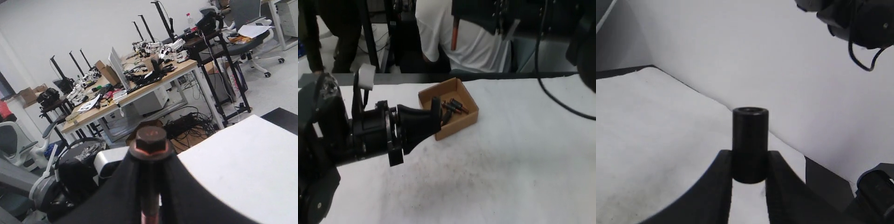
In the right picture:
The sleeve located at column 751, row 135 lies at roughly 10.6 centimeters from the camera.
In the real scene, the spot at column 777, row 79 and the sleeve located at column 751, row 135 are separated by 60.6 centimeters, point to point.
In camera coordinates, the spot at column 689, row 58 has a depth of 76.3 centimeters.
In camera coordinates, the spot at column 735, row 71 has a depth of 73.1 centimeters.
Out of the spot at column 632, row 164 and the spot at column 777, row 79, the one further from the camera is the spot at column 777, row 79.
